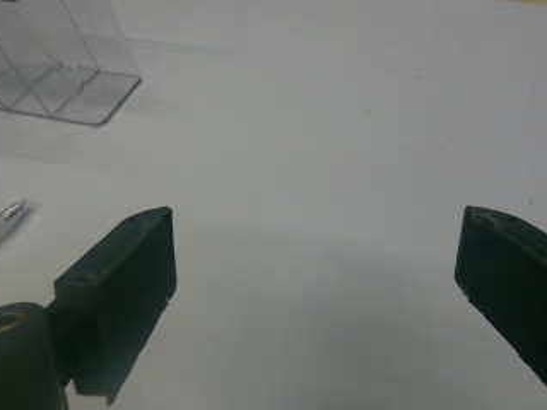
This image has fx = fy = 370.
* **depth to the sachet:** not found
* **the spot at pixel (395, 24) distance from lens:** 0.291 metres
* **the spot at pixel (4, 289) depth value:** 0.182 metres
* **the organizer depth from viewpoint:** 0.238 metres
